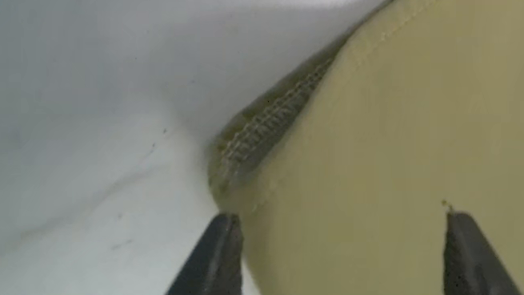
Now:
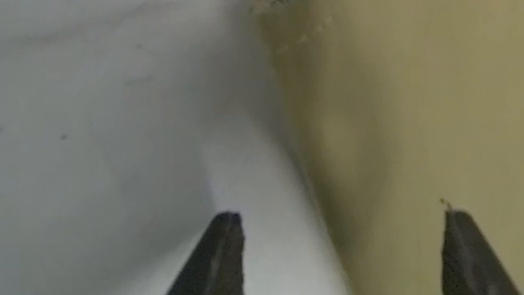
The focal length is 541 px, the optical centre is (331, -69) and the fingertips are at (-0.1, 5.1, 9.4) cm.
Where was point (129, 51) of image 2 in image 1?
[112, 221]
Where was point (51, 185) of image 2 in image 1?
out of view
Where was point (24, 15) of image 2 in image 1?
[20, 214]
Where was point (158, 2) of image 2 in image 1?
[133, 174]
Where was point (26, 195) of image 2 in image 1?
out of view
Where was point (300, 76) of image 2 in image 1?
[258, 231]
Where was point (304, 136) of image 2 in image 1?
[265, 280]
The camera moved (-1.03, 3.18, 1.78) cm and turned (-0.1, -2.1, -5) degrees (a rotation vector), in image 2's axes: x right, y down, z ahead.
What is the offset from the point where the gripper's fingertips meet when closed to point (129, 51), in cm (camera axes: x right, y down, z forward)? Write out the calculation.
In image 1: (112, 221)
Lens distortion: small, but non-square pixels can throw off triangulation
Depth ≈ 9.4 cm
Right of the camera = (x - centre x) × depth / focal length = (129 - 331) × 9.4 / 541 = -3.5 cm
Down from the camera = (y - centre y) × depth / focal length = (51 - (-69)) × 9.4 / 541 = 2.1 cm
Offset = (right, down, depth) - fingertips = (-3.5, 2.1, 9.4) - (-0.1, 5.1, 9.4) = (-3.4, -3.0, 0.0) cm
Between the fingers? no
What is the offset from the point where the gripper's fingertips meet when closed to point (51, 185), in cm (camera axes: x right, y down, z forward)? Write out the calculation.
In image 1: out of view, so can't triangulate
Depth ≈ 8.9 cm
Right of the camera ≈ -4.6 cm
Down from the camera ≈ 3.9 cm
Offset = (right, down, depth) - fingertips = (-4.6, 3.9, 8.9) - (-0.1, 5.1, 9.4) = (-4.5, -1.2, -0.5) cm
Between the fingers? maybe
